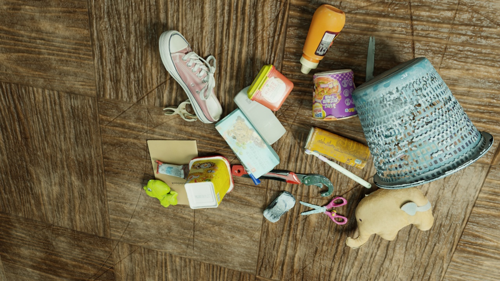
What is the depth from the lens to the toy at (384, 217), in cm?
88.4
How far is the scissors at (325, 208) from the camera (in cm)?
95.1
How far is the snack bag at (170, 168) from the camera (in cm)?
100.2
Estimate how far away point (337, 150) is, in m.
0.82
